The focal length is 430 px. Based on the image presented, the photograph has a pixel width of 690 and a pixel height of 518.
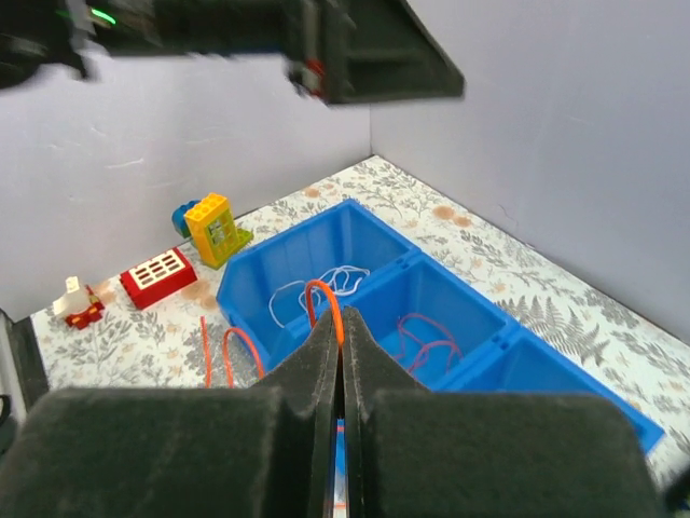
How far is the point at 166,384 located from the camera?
1.808ft

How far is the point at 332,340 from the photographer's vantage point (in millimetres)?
109

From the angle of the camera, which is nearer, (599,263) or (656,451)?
(656,451)

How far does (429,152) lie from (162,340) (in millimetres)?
558

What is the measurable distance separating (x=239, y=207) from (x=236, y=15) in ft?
2.106

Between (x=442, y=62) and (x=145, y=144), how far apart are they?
1.931ft

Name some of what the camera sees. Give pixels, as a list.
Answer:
- orange cable (331, 299)

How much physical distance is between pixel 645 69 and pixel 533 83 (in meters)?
0.134

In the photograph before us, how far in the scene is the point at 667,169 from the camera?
1.578 ft

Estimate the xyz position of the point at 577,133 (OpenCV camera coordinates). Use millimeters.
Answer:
(301, -169, 544)

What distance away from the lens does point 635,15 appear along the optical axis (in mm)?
440

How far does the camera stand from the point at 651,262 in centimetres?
54.9

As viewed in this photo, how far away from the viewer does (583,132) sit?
1.759ft

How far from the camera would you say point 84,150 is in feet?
2.061

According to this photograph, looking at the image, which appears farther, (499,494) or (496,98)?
(496,98)

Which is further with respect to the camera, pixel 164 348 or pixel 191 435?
pixel 164 348

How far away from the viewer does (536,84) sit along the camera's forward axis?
1.830 feet

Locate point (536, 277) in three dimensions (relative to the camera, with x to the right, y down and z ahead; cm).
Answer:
(29.6, 2.2, 65.3)
